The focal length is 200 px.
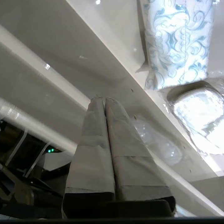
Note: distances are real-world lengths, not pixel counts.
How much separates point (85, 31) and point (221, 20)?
0.221 metres

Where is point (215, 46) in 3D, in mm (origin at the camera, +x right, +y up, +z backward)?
(182, 116, -390)

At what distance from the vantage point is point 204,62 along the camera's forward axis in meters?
0.332

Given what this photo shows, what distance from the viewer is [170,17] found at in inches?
10.79

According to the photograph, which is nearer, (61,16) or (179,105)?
(61,16)

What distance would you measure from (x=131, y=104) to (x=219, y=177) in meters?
0.568

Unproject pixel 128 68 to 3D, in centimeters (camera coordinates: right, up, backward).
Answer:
(3.1, 8.5, -40.6)

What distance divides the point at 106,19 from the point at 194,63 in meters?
0.154

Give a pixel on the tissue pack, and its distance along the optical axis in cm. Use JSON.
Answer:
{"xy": [177, 44], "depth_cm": 29.6}

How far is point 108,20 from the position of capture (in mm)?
336

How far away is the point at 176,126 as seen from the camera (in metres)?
0.569

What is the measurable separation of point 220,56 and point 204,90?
6.7cm

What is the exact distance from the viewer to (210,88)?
43.9 cm

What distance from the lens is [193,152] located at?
0.670 m

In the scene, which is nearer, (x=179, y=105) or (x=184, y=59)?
(x=184, y=59)

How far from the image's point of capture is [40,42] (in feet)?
1.060

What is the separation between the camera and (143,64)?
15.76 inches
